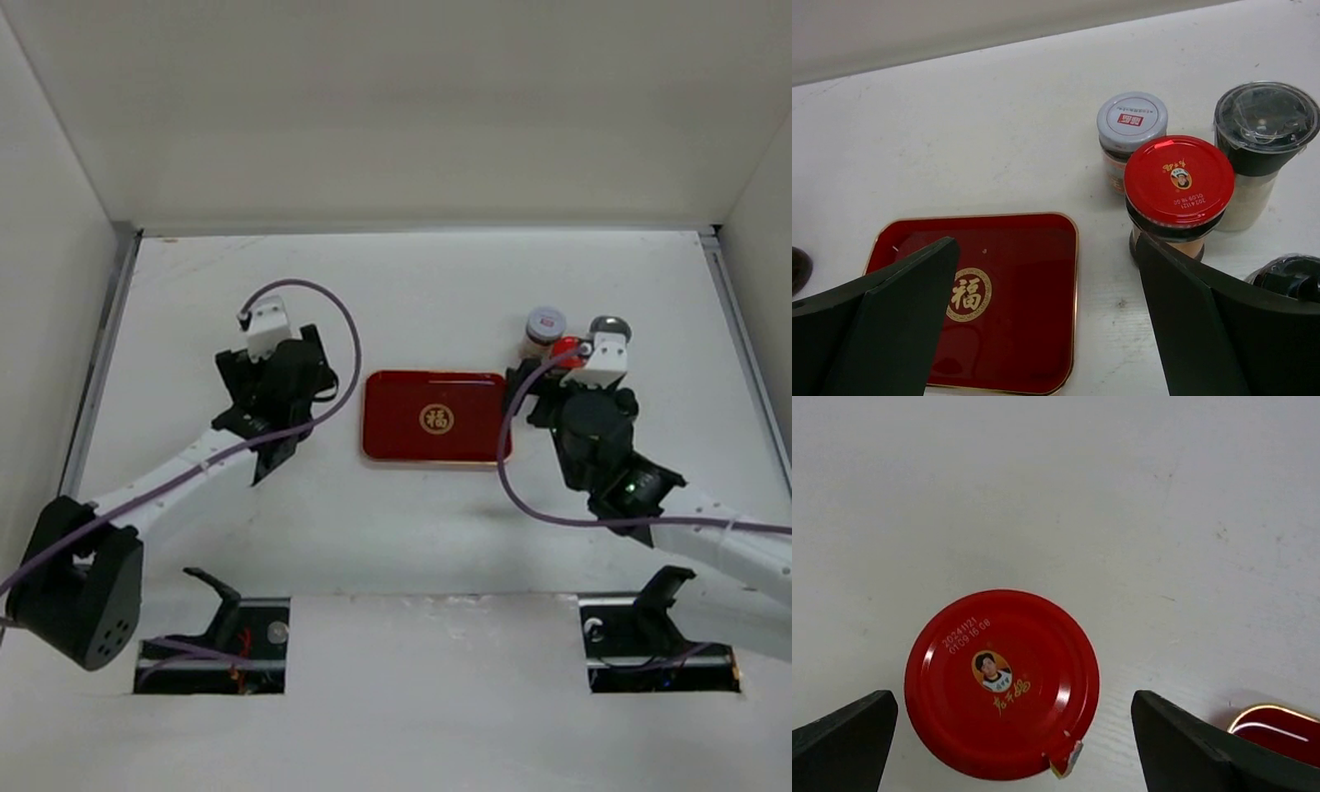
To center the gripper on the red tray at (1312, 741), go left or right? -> right
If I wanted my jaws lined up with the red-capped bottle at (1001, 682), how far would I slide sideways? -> 0.003 metres to the left
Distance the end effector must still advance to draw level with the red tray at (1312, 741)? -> 0.044 metres
